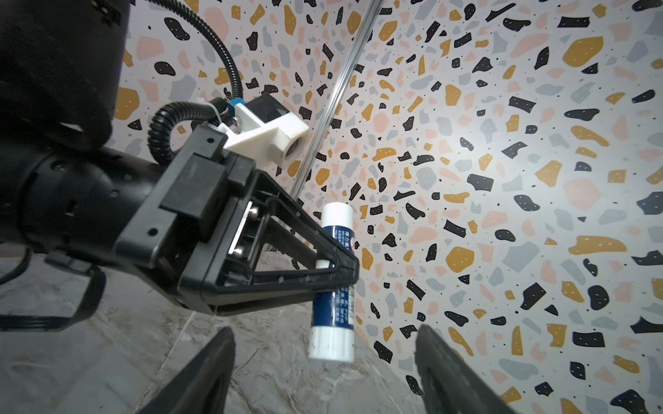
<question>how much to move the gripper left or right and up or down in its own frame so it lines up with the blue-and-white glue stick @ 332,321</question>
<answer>5mm to the right, 21mm down</answer>
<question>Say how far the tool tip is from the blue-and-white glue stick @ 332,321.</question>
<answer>32mm</answer>
